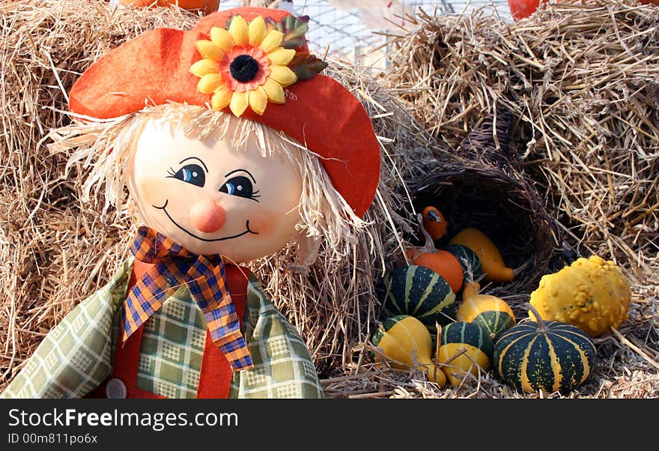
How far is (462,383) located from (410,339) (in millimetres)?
214

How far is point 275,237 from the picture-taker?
1.63 meters

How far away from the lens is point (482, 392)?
1.88 m

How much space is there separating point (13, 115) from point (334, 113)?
1158 millimetres

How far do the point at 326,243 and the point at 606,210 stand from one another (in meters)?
1.40

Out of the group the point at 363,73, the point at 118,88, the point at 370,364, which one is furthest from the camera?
the point at 363,73

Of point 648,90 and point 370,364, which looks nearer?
point 370,364

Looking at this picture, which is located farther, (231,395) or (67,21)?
(67,21)

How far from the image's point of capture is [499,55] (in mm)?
2830

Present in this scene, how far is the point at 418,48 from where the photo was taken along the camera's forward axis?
118 inches

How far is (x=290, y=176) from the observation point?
157 centimetres

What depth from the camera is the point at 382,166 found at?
2357mm

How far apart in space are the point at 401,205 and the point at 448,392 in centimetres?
81

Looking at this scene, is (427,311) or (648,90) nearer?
(427,311)

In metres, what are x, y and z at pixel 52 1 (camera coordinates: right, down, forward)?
(-0.96, -0.77, 2.37)

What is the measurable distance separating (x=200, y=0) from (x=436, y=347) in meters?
1.77

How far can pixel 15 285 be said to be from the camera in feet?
6.86

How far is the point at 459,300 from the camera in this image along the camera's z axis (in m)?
2.62

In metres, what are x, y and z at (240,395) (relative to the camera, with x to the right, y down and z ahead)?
(-0.21, 0.40, 1.60)

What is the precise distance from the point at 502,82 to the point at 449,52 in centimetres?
26

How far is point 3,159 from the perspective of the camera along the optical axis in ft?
7.05

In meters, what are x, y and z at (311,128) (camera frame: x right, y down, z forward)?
(-0.04, -0.22, 1.55)

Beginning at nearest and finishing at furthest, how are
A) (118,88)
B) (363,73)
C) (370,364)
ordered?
(118,88) < (370,364) < (363,73)
